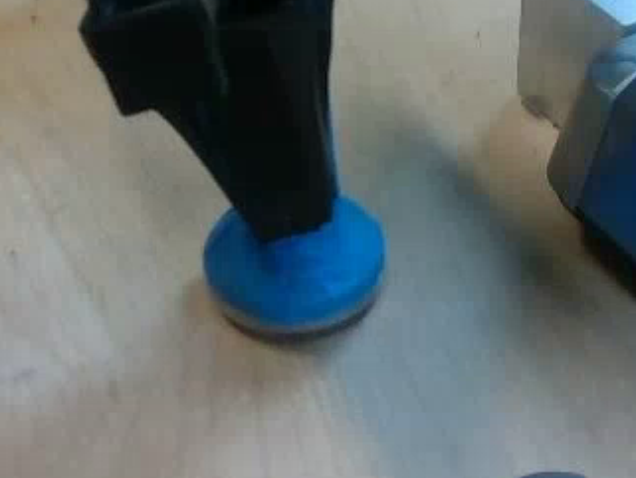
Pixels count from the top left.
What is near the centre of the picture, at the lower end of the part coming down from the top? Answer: A round blue disc
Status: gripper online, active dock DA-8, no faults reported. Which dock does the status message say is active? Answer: Dock DA-8
distance camera point [522, 465] Answer: 29.1 cm.
Compute the depth of point [292, 100] in camera coordinates. Answer: 27.4 cm.
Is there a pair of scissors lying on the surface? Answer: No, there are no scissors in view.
What depth does the camera see the blue tamper near [294, 266] at? Answer: 31.9 cm.
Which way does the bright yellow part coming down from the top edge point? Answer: It points down, but it's black, not yellow
